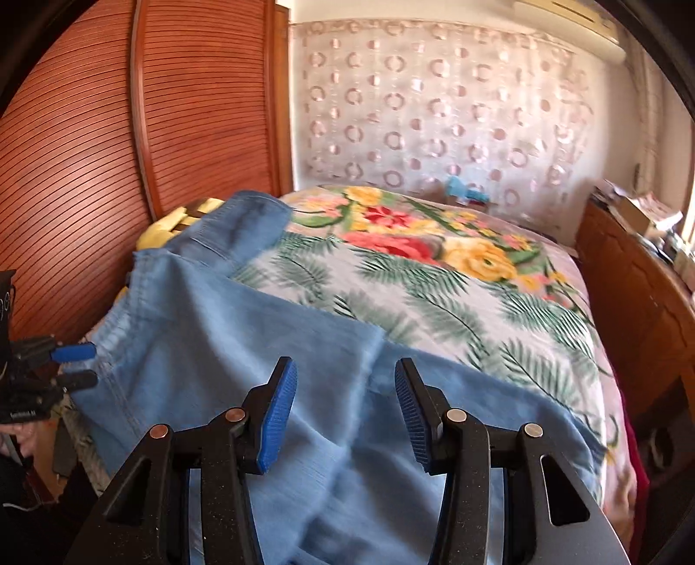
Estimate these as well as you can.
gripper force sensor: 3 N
- How much distance separates the camera from the surface at column 345, row 138? (in meters) Leave out the unit.
= 1.90
- If I drew a straight line from the sheer curtain at column 435, row 113 to the bed at column 456, row 278, how long would it be? (in meters) Leave out the unit.
= 1.80
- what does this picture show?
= a black gripper with blue pads is in front of some blue denim clothing spread out on a bed with a floral and leafy cover.
- Compute the depth of the bed at column 456, row 278 in camera coordinates. (in meters) Leave out the unit.
= 0.35
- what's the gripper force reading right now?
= 3 N
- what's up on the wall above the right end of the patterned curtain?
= an air conditioner
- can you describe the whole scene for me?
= it's a bedroom with a bed in the middle, and a blue denim garment is laid across the near side of it. there are reddish-brown slatted wooden doors on the left and a wooden cabinet with things on top on the right. two black gripper jaws come in from the bottom, and part of another gripper shows at the left edge.
